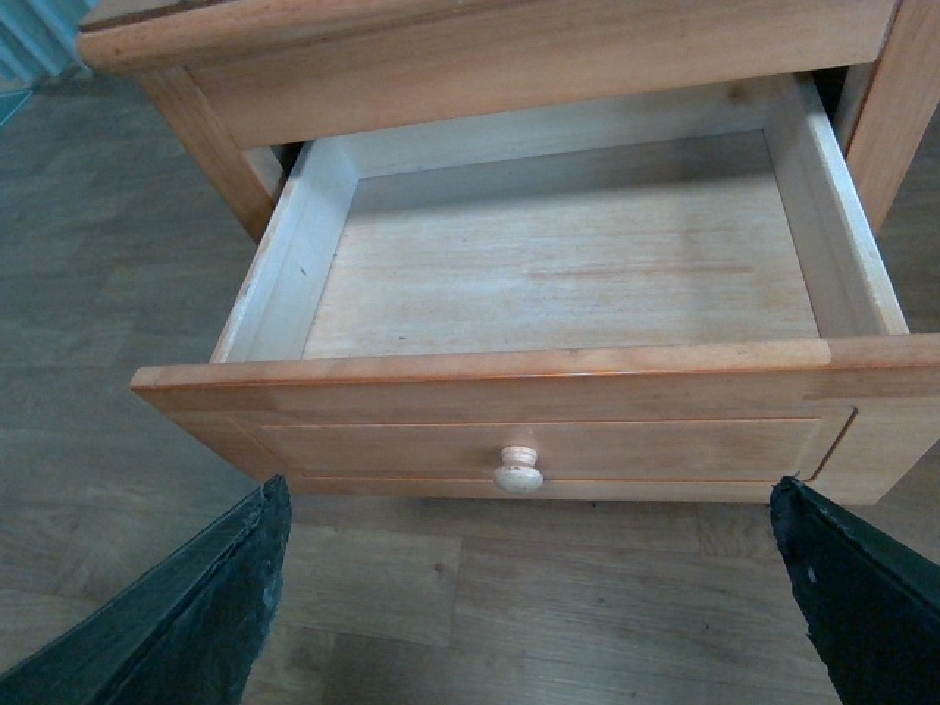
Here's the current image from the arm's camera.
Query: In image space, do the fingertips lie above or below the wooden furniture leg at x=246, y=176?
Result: below
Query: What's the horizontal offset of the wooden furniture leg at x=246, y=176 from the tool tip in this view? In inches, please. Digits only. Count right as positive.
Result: -6.5
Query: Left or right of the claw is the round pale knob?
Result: right
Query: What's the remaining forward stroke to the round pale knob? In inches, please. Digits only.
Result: 5.6
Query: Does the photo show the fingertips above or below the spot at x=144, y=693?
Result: above
